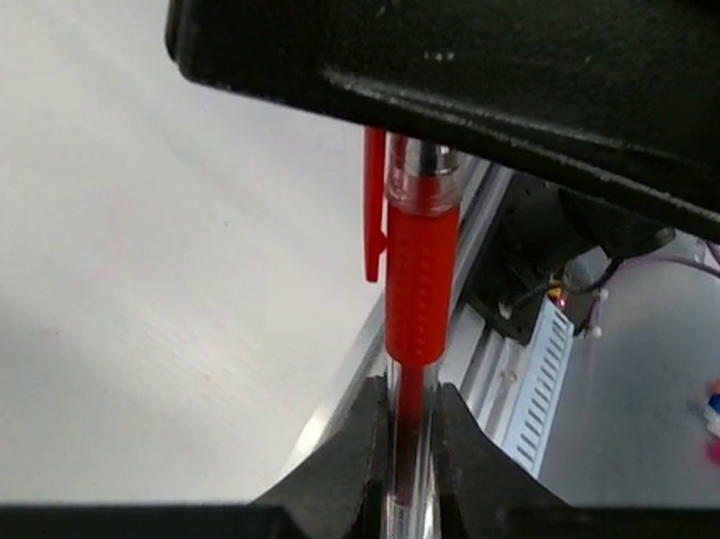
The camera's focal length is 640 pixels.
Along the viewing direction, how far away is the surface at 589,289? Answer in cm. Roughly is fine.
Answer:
Around 58 centimetres
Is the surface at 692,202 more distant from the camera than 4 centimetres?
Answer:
Yes
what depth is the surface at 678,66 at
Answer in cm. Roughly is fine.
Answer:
Around 7 centimetres
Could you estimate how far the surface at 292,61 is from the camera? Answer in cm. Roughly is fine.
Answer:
Around 6 centimetres
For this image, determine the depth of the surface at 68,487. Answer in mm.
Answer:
Around 278 millimetres
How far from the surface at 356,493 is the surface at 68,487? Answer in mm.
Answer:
Around 241 millimetres
